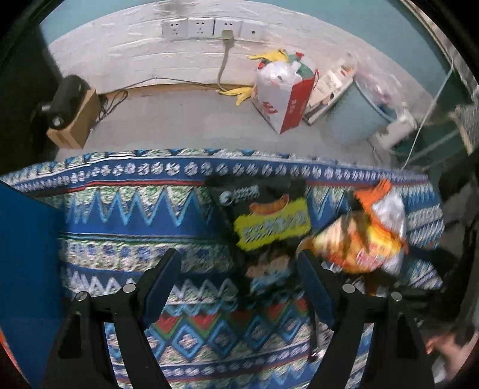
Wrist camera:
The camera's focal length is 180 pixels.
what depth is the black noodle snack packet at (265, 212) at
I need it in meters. approximately 0.145 m
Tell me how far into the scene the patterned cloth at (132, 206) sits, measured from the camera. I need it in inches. approximately 5.7 in
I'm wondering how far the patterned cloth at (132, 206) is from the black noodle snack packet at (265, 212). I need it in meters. approximately 0.116 m
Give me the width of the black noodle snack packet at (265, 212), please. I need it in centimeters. approximately 6.5 cm
